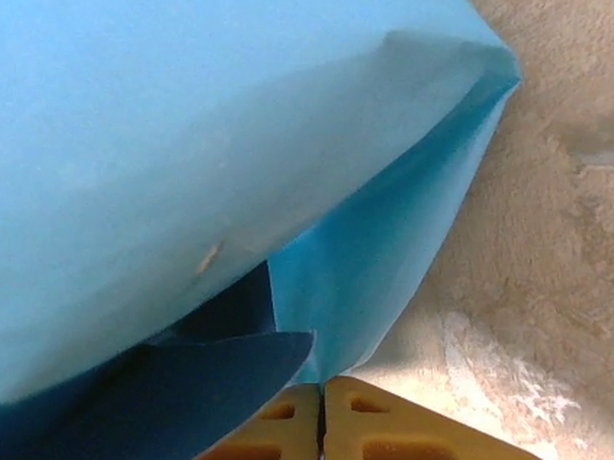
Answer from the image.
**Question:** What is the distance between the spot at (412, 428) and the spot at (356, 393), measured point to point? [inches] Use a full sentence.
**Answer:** distance from the spot at (412, 428) to the spot at (356, 393) is roughly 0.5 inches

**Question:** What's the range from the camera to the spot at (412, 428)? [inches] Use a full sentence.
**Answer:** The camera's distance to the spot at (412, 428) comes out to 3.0 inches.

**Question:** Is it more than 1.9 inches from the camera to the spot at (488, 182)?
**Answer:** yes

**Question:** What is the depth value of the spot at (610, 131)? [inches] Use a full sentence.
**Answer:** The spot at (610, 131) lies at roughly 2.6 inches from the camera.

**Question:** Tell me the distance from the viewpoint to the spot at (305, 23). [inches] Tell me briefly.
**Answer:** The spot at (305, 23) sits 2.2 inches from the camera.

